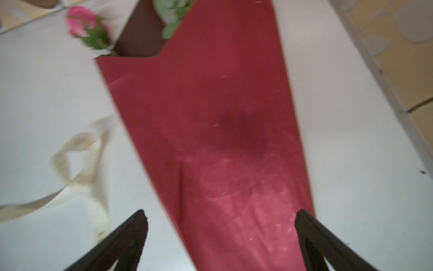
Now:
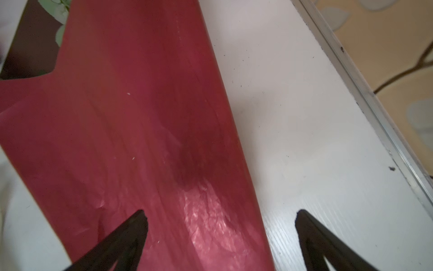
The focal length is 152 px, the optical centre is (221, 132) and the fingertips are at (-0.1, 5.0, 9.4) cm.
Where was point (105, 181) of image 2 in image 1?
[185, 142]
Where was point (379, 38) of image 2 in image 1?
[417, 65]
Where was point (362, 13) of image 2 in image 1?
[403, 44]
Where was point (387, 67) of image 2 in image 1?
[421, 90]
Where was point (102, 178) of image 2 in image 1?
[183, 139]
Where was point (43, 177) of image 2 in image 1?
[141, 130]
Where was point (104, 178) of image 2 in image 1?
[184, 139]
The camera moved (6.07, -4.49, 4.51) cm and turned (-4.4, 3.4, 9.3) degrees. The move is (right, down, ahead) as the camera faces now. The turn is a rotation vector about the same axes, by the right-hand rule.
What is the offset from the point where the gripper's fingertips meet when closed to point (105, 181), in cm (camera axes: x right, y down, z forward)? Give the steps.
Match in image 1: (185, 142)
Lens distortion: small
With the camera's turn undone = (185, 142) rotated by (4.4, -3.4, -9.3) degrees = (177, 137)
Disparity in x = 177 - 105 = 72 px
Pixels from centre = 177 - 221 = -44 px
Depth = (focal length · move right - pixels from centre · move ahead) / disparity = (152 · 6.07 - (-44) · 4.51) / 72 = (922.64 - (-198.44)) / 72 = 1121.08 / 72 = 15.6 cm
Right of the camera ≈ -11.9 cm
Down from the camera ≈ 4.8 cm
Offset = (right, down, depth) - fingertips = (-11.9, 4.8, 15.6) - (-0.1, 5.0, 9.4) = (-11.8, -0.2, 6.2) cm
If I closed now, would that point be between the fingertips? no
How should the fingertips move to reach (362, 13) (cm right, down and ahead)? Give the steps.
Match in image 1: (403, 44)
Lens distortion: small, but non-square pixels can throw off triangulation
Depth ≈ 16.2 cm
Right of the camera ≈ 15.1 cm
Down from the camera ≈ -11.9 cm
Offset = (right, down, depth) - fingertips = (15.1, -11.9, 16.2) - (-0.1, 5.0, 9.4) = (15.2, -16.9, 6.8) cm
If I closed now, would that point be between the fingertips? no
